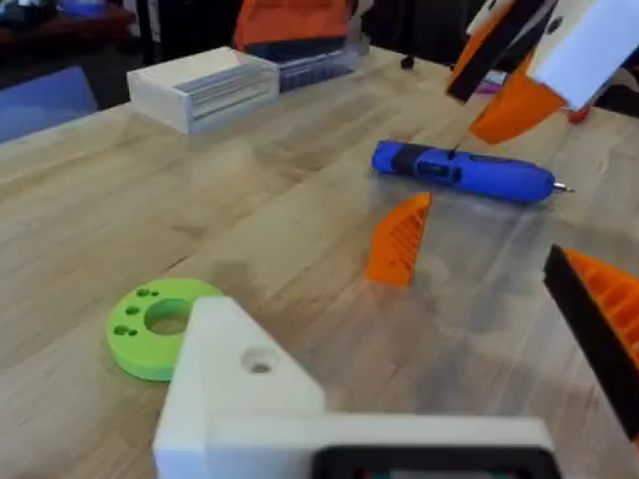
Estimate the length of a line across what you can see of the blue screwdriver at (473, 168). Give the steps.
True size: about 4.3 cm
Endpoints: (469, 192), (476, 154)
Size in pixels = sqrt((476 - 469)^2 + (192 - 154)^2) = 39 px
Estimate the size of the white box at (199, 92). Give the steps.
True size: about 20.9 cm
Endpoints: (136, 109), (277, 71)
Size in pixels = sqrt((277 - 136)^2 + (109 - 71)^2) = 146 px
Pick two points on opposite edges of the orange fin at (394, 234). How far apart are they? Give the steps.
True size: about 3.7 cm
Endpoints: (376, 230), (420, 241)
Size in pixels = sqrt((420 - 376)^2 + (241 - 230)^2) = 45 px
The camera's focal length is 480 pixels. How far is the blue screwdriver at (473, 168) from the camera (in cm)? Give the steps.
Depth = focal length * true size / size in pixels = 480 * 4.3 / 39 = 52.9 cm
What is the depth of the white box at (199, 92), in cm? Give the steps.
Depth = focal length * true size / size in pixels = 480 * 20.9 / 146 = 68.7 cm
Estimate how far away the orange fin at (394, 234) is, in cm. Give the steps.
Depth = focal length * true size / size in pixels = 480 * 3.7 / 45 = 39.5 cm
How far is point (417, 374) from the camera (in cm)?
35.3
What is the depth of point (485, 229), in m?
0.508
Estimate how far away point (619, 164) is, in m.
0.659
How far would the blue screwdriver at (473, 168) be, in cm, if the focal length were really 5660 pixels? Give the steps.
Depth = focal length * true size / size in pixels = 5660 * 4.3 / 39 = 624.1 cm
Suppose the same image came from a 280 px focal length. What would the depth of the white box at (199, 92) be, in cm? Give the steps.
Depth = focal length * true size / size in pixels = 280 * 20.9 / 146 = 40.1 cm
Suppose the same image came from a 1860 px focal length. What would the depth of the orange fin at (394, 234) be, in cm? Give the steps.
Depth = focal length * true size / size in pixels = 1860 * 3.7 / 45 = 152.9 cm
